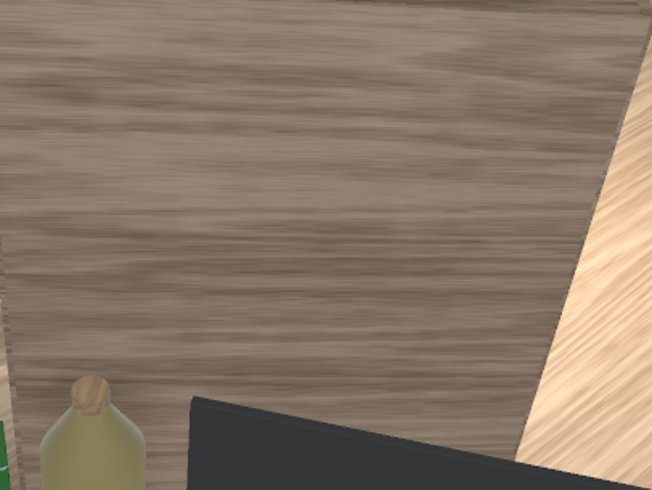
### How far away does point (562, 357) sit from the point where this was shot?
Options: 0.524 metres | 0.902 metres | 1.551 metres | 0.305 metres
1.551 metres

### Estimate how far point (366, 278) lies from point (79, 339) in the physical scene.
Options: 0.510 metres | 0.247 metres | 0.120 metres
0.247 metres

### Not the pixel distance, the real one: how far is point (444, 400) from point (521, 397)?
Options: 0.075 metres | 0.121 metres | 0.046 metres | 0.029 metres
0.075 metres

